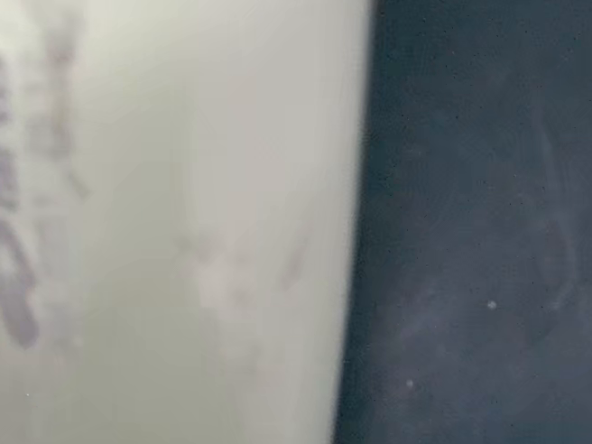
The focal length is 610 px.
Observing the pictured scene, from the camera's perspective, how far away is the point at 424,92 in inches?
3.30

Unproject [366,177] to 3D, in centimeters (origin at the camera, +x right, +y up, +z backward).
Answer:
(0.8, 0.5, -8.6)

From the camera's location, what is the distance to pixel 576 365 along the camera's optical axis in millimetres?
99

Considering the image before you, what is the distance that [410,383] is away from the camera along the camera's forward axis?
0.314 ft

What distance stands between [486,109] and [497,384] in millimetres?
38

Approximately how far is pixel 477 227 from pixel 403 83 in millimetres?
21

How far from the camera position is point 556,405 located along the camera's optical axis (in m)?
0.100

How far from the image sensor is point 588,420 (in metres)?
0.102

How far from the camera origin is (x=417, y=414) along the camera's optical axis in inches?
3.84

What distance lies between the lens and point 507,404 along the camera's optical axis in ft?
0.325

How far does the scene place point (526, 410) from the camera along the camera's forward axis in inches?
3.93

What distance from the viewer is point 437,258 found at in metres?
0.091

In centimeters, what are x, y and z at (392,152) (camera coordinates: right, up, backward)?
(1.1, 0.8, -8.5)

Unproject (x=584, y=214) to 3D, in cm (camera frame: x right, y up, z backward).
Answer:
(3.7, 0.0, -9.2)
